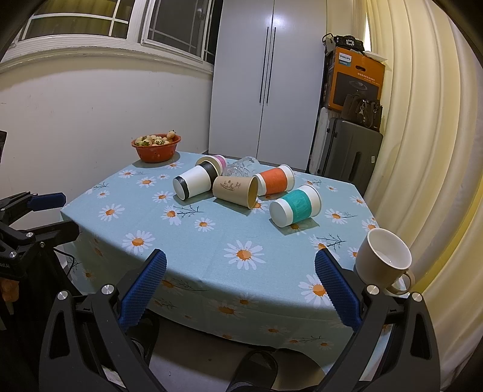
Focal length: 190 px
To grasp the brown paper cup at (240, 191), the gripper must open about 2 inches.
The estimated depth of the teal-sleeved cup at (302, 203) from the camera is 14 inches.
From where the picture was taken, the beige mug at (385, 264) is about 8 inches away.
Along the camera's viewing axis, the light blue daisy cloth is 10 inches out.
